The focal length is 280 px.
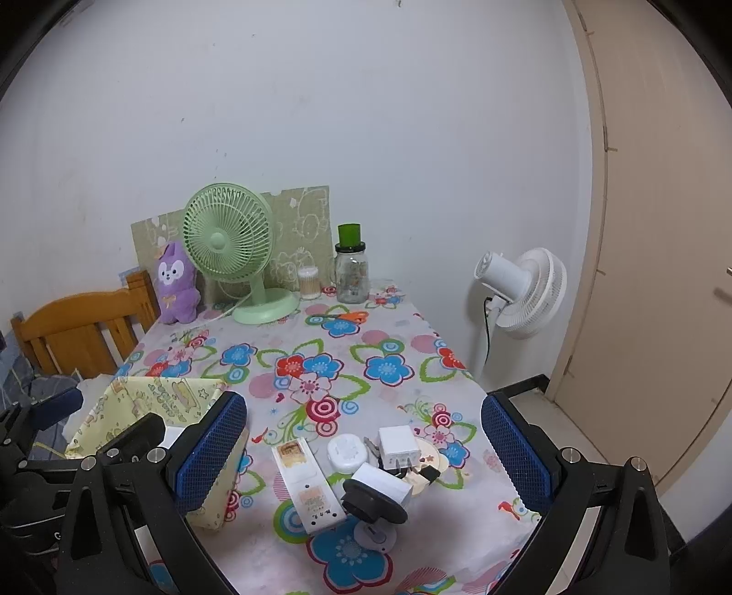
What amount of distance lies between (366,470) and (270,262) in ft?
2.078

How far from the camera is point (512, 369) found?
3.821 feet

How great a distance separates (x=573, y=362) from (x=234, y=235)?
141.9 centimetres

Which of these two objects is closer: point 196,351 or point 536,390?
point 196,351

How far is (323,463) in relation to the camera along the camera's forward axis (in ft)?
0.981

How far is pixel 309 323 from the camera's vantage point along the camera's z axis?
608mm

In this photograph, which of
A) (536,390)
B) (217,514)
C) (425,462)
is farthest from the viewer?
(536,390)

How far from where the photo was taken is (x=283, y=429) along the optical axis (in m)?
0.348

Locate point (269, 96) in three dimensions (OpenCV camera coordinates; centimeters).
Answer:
(-24.1, -55.6, 53.3)

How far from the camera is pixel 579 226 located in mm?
889

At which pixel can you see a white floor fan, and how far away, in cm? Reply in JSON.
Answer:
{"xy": [522, 293], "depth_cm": 71.3}

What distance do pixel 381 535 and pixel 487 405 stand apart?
20.6 centimetres

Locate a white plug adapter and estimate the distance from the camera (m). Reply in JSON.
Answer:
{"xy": [399, 445], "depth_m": 0.275}

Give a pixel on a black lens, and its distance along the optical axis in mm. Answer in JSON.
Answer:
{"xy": [374, 503], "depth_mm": 213}

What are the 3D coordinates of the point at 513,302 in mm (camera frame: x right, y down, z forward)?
(438, -33, 740)

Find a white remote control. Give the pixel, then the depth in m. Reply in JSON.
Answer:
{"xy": [309, 485], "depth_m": 0.253}

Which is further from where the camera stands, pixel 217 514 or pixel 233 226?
pixel 233 226

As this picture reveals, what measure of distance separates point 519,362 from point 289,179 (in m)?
1.192

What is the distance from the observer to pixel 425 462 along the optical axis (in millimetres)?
286

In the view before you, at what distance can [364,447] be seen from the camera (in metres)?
0.298

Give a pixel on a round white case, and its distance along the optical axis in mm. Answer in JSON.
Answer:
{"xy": [347, 451], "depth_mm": 293}

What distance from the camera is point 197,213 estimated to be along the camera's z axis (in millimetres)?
464
